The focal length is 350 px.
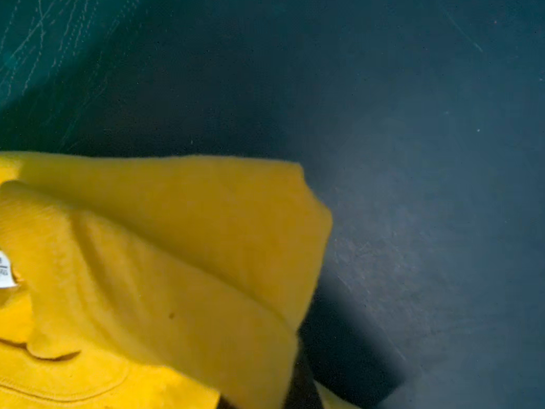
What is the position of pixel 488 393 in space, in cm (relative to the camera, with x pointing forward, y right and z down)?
(19.5, 11.2, 9.1)

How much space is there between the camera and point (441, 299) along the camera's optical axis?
0.19 metres

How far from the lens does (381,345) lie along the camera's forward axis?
0.19 metres

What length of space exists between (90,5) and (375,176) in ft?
0.52

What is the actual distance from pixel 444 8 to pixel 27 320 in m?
0.24

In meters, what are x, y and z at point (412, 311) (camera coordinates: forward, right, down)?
(0.187, 0.071, 0.050)

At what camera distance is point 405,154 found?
17.3cm

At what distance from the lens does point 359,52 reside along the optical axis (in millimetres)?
165

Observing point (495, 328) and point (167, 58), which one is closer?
point (167, 58)

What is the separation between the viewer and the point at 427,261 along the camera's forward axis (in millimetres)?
183

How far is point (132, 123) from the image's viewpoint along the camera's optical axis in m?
0.17

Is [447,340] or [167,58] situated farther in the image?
[447,340]

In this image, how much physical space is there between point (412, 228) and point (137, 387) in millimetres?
152

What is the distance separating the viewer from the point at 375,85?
0.550 ft

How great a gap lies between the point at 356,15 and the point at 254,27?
0.05m

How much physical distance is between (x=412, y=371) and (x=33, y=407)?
0.20 meters

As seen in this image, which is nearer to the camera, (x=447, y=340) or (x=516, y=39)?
(x=516, y=39)

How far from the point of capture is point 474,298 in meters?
0.19

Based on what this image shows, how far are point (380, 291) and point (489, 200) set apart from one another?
0.07m

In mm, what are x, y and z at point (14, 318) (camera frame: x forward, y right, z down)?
(171, -129, 53)

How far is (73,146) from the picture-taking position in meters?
0.17
